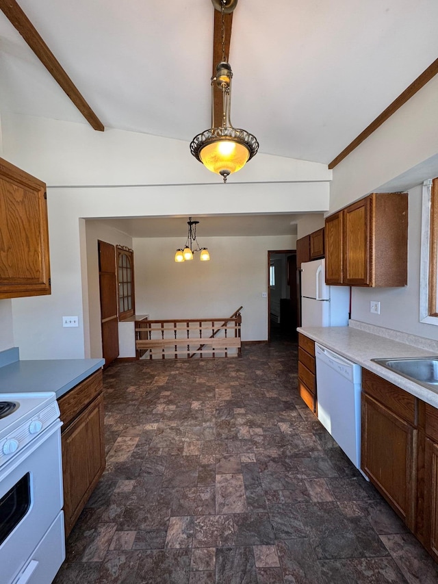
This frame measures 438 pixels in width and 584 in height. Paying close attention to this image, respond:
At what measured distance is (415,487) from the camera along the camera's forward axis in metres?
1.29

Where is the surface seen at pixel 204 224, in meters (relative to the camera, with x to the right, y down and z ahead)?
(-0.27, -1.23, 4.61)

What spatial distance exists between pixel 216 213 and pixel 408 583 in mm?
2936

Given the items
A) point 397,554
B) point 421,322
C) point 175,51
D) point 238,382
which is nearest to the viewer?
point 397,554

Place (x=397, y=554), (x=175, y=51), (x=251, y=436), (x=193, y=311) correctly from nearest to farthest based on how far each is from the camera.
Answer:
1. (x=397, y=554)
2. (x=175, y=51)
3. (x=251, y=436)
4. (x=193, y=311)

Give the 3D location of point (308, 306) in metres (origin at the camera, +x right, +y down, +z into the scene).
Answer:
(1.19, 0.19, 3.30)

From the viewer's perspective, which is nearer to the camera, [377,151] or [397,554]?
[397,554]

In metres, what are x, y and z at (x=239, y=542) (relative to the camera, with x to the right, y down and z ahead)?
(0.11, 1.36, 1.36)

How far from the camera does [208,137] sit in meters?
1.27

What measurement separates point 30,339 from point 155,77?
276 cm

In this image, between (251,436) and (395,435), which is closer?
(395,435)

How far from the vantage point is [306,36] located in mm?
1382

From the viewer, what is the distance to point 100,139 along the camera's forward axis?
2646mm

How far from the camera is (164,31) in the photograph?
144cm

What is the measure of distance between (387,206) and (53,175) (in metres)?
3.23

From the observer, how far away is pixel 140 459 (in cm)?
203

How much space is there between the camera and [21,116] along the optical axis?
2545 millimetres

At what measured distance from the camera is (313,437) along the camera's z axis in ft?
7.45

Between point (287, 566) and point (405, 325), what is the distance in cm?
185

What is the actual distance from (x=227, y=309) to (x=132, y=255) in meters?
2.51

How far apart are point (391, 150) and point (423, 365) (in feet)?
5.05

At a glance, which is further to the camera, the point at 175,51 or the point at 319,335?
the point at 319,335

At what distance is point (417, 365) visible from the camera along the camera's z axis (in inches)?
65.9
